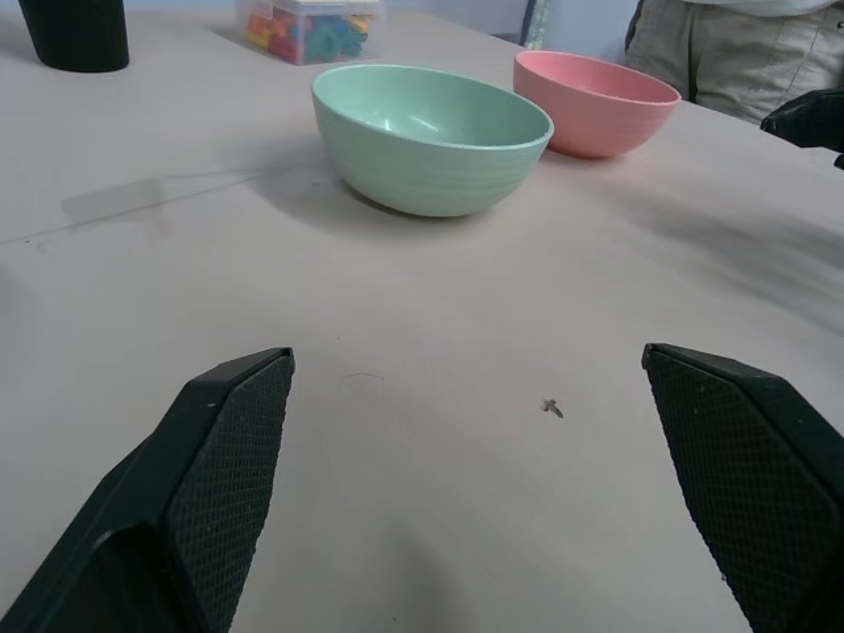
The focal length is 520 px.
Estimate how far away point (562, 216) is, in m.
0.34
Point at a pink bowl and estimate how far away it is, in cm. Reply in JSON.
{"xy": [604, 106], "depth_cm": 37.8}
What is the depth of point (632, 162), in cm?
44.2
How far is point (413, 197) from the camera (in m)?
0.27
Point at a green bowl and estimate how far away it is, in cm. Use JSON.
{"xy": [431, 158], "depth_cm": 25.3}
